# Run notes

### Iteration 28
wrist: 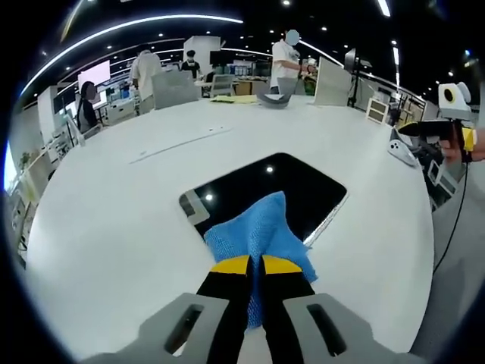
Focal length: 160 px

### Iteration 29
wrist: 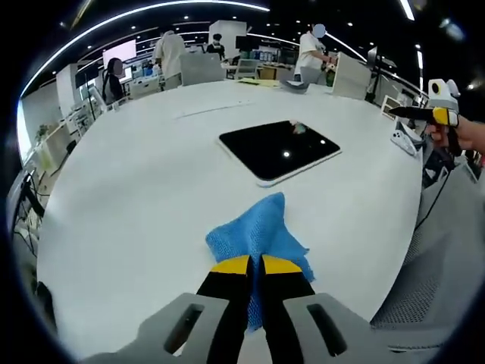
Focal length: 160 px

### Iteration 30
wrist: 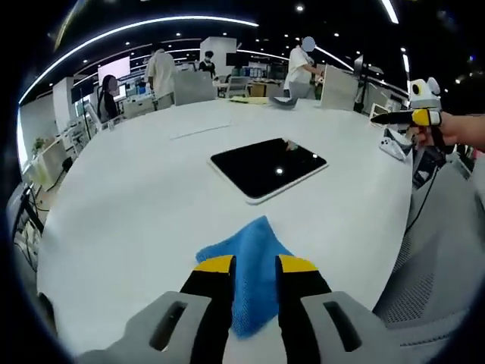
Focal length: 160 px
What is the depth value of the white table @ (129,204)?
Estimated at 22.1 cm.
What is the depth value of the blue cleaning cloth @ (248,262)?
Somewhere near 14.7 cm.
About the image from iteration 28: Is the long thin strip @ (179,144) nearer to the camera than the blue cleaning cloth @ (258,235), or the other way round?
The closer one is the blue cleaning cloth.
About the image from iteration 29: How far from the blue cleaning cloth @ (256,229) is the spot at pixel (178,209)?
It comes to 11.4 cm.
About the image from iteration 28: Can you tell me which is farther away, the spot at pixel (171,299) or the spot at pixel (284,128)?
The spot at pixel (284,128).
